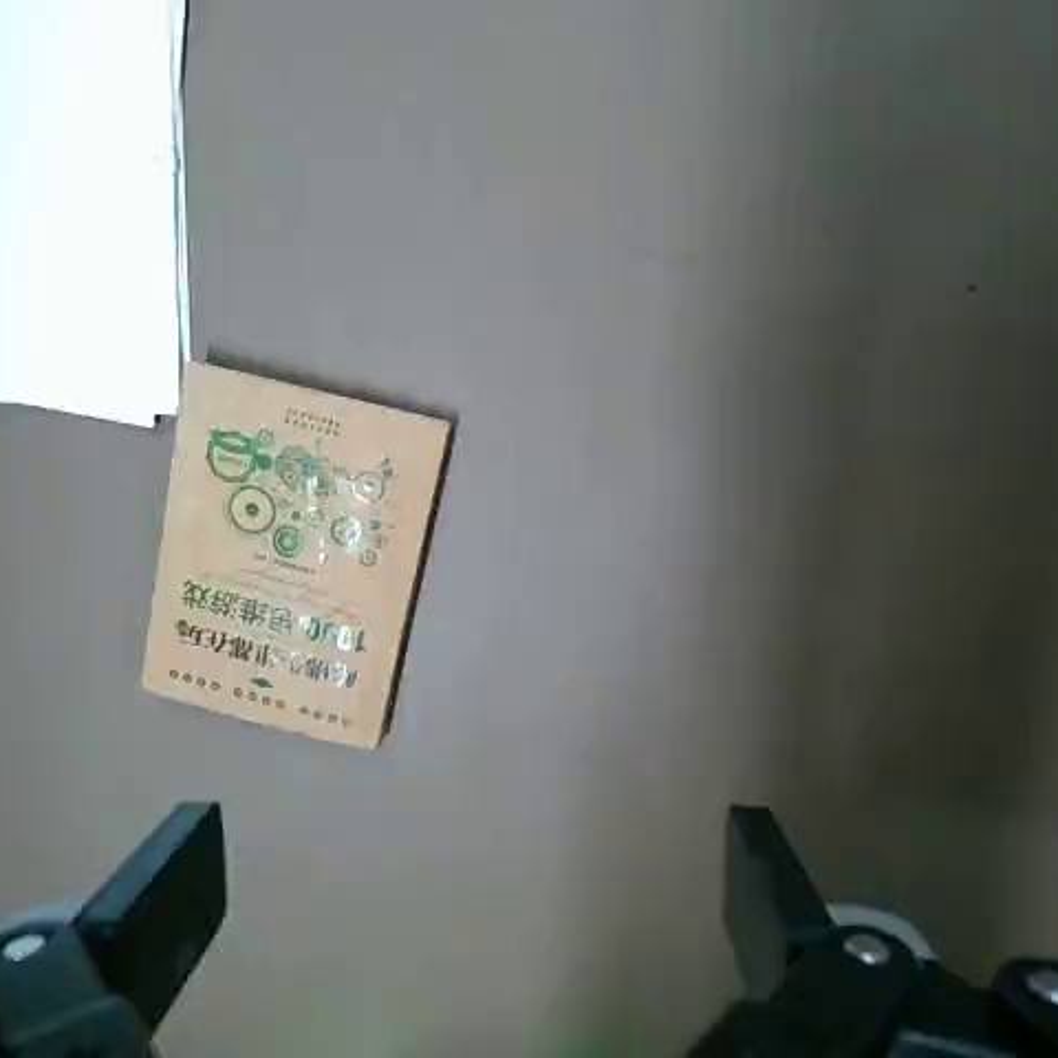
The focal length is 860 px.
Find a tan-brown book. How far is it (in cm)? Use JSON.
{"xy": [298, 508], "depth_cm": 55.5}
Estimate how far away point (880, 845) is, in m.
0.59
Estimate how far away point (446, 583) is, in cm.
57.2
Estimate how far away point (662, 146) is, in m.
0.50
